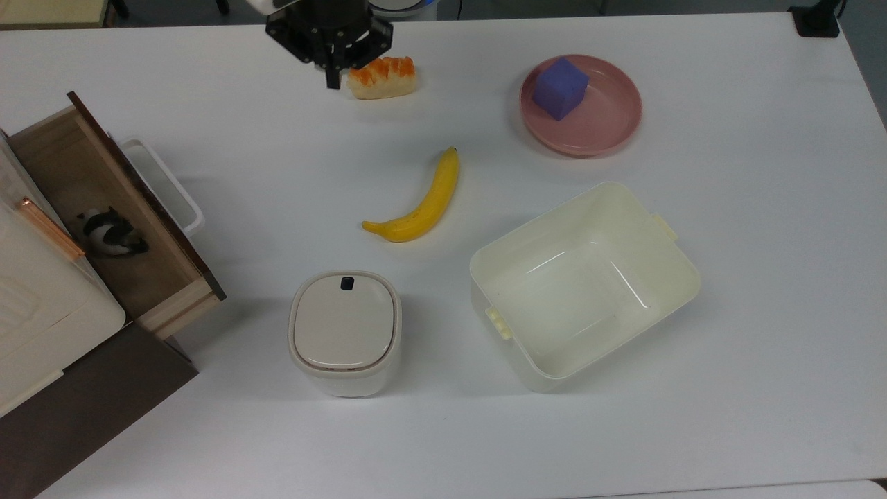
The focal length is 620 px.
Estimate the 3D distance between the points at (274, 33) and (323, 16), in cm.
8.7
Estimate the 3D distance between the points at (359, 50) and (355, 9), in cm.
9.7
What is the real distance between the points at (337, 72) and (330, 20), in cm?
11.2
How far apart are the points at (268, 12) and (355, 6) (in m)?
0.094
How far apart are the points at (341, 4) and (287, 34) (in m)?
0.104
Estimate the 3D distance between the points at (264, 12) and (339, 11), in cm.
8.2
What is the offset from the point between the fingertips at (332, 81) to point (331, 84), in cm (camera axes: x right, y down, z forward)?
0.0, 0.6, -0.9
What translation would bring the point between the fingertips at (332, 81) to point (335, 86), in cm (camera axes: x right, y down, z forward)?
0.4, 0.8, -0.9
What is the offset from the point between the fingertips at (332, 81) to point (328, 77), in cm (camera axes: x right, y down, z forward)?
-0.1, 0.2, -2.3
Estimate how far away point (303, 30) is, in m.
0.611
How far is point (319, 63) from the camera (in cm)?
65.6
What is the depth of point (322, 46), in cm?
62.4
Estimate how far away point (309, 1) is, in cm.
54.0
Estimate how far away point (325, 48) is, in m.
0.637
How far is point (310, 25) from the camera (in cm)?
56.8
